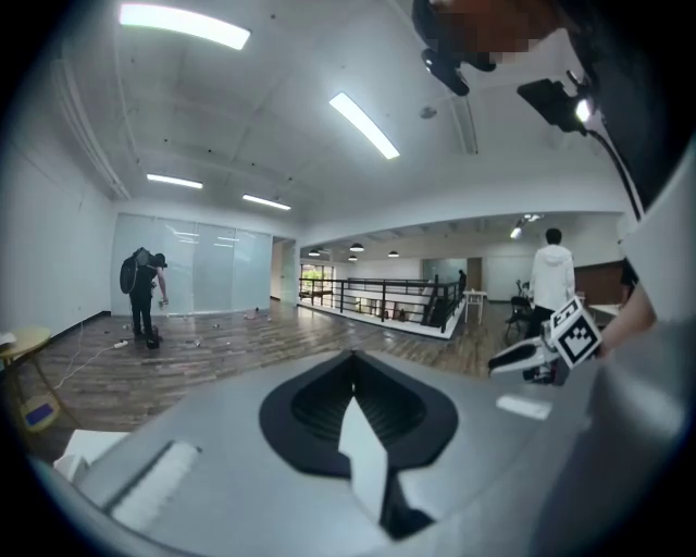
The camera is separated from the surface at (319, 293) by 500 cm.
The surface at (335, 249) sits 521 cm from the camera.
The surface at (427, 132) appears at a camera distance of 202 cm.
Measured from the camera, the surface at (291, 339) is 241 cm away.
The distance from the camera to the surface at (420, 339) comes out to 250 cm.
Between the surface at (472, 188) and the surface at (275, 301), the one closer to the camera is the surface at (472, 188).
